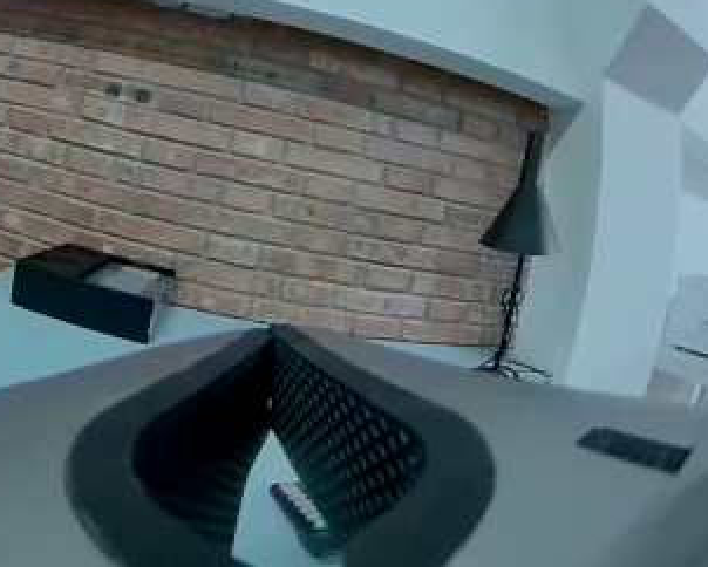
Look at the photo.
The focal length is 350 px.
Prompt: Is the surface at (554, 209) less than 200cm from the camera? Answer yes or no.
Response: yes

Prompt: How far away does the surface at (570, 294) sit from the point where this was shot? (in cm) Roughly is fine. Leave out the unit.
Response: 86

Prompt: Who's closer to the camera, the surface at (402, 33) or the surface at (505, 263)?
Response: surface at (402, 33)

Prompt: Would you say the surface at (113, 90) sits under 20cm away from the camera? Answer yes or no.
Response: no

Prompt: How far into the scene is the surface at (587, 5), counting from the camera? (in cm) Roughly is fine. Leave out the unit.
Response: 69

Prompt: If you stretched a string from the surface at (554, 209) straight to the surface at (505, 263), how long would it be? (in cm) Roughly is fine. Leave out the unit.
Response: 19

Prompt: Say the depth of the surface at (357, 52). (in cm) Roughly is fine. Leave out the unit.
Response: 70

